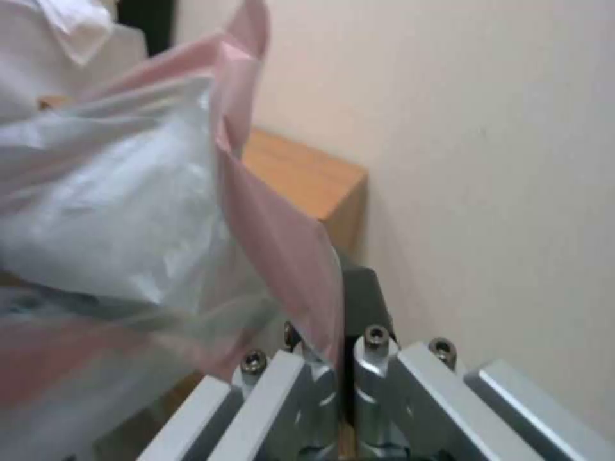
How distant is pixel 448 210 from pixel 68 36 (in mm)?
629

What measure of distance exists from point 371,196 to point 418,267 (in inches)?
5.27

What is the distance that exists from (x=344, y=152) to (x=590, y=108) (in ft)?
1.23

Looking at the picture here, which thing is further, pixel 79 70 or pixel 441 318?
pixel 441 318

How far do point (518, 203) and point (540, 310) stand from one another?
148mm

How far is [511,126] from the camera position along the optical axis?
0.50 meters

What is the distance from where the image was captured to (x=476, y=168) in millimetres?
527

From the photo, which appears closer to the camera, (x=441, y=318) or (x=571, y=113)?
(x=571, y=113)

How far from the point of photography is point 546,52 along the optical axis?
46.8 centimetres

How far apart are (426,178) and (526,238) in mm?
180

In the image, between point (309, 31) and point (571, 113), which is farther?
point (309, 31)

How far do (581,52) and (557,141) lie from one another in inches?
3.79

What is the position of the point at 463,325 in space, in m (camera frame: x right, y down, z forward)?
(0.289, 0.134, 0.583)

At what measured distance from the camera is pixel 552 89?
18.65 inches

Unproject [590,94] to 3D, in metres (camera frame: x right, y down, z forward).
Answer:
(0.416, -0.151, 0.461)

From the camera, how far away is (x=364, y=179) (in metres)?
0.53

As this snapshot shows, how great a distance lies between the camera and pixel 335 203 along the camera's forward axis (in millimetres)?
343

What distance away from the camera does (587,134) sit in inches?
18.54

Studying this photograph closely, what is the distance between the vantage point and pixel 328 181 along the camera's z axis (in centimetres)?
41.5

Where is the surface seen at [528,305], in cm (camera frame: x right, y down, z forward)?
(38.2, 9.8, 54.1)

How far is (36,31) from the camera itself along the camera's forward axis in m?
0.42
